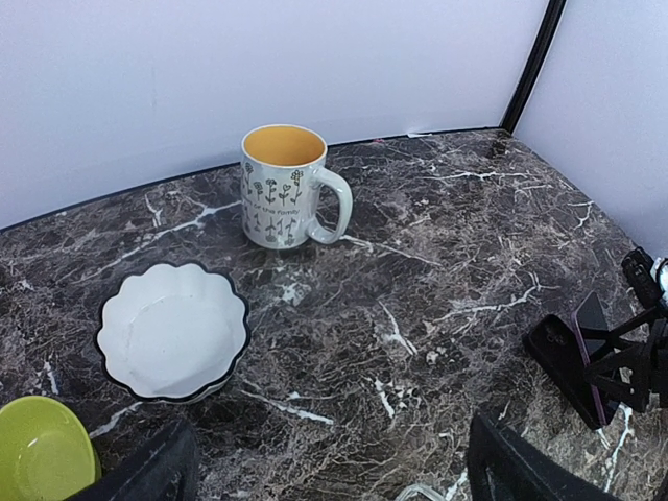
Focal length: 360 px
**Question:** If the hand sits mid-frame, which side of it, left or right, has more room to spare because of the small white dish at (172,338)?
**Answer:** right

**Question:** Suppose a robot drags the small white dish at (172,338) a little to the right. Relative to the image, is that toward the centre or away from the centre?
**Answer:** toward the centre

